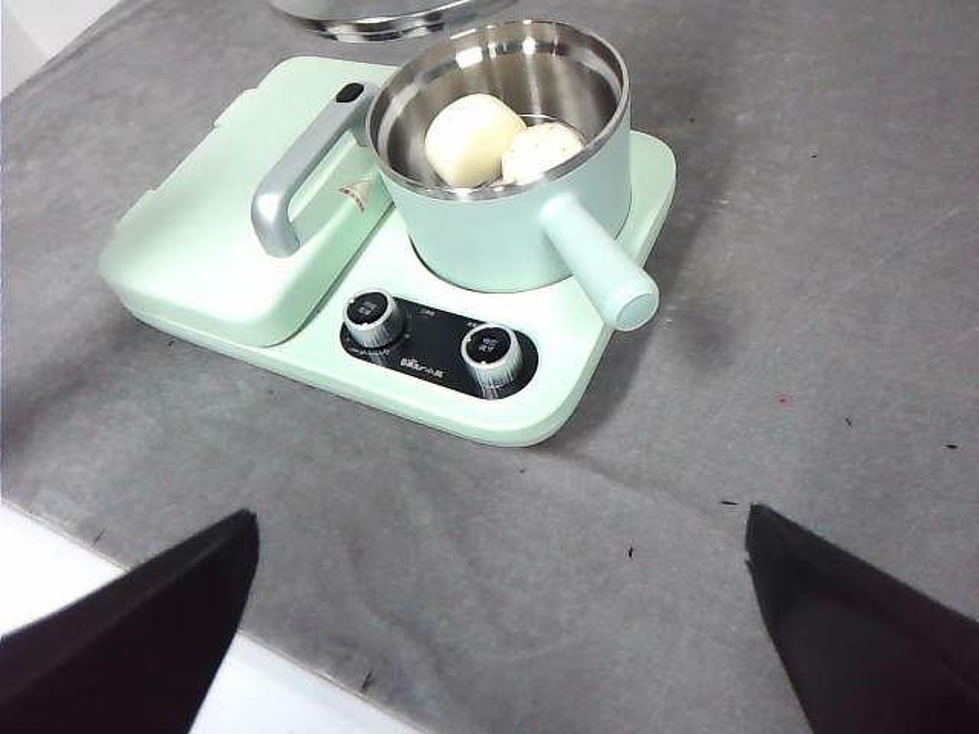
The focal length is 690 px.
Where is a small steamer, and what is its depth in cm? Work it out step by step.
Position in the image: (505, 230)
Opposite edges: (393, 199), (628, 167)
Size in pixels = √((628 − 393)² + (199 − 167)²) = 237 px
Real size ≈ 14.1 cm
Depth = focal length × real size / size in pixels = 690 × 14.1 / 237 = 41.1 cm
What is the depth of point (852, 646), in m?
0.091
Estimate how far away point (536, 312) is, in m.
0.423
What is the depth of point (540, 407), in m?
0.386
